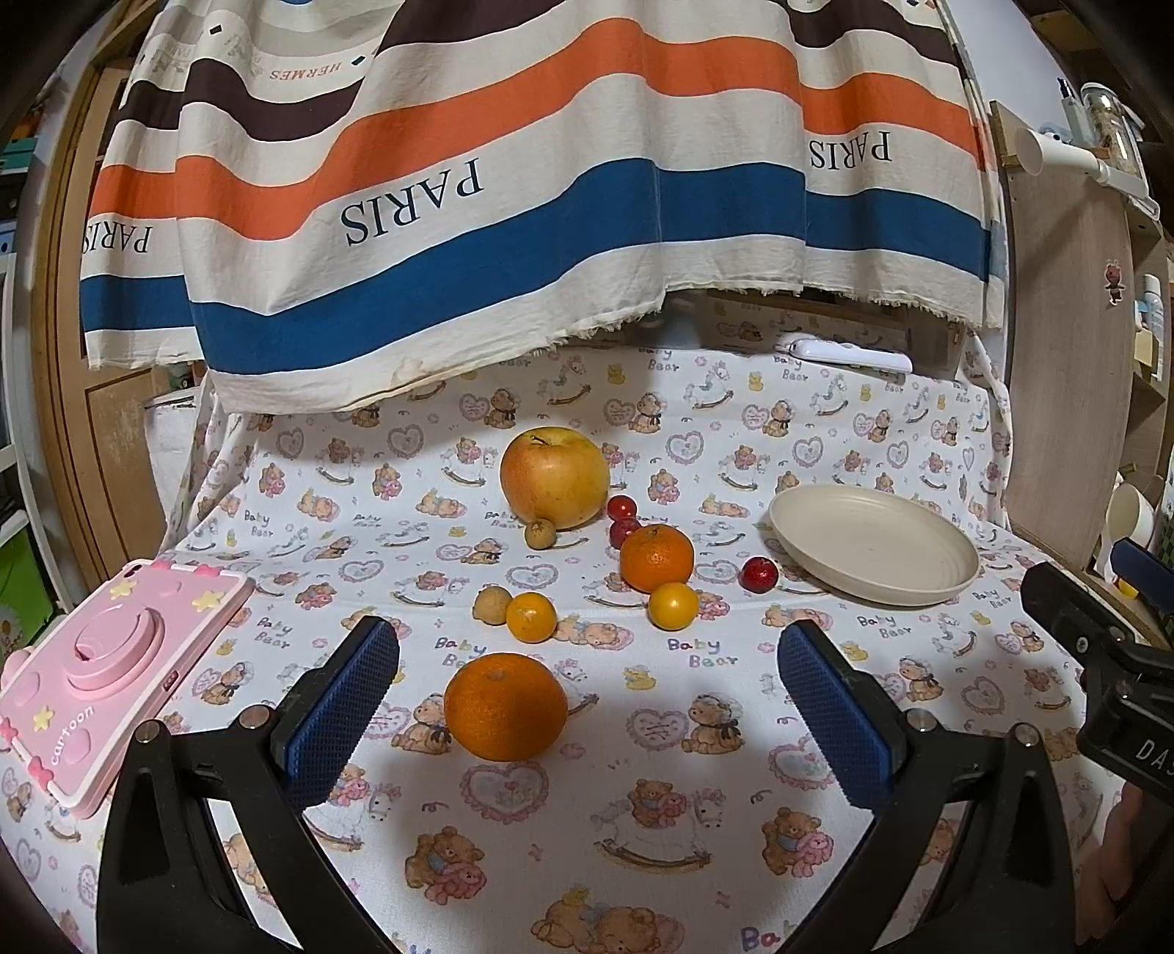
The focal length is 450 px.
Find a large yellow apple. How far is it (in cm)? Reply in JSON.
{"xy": [556, 475], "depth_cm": 33.6}
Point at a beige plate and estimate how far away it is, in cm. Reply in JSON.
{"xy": [874, 544], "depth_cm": 33.0}
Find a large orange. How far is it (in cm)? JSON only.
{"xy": [503, 700], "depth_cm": 15.8}
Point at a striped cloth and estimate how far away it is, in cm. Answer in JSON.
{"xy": [344, 203], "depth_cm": 26.8}
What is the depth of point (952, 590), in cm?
22.8
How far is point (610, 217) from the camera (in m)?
0.259
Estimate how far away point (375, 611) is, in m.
0.263
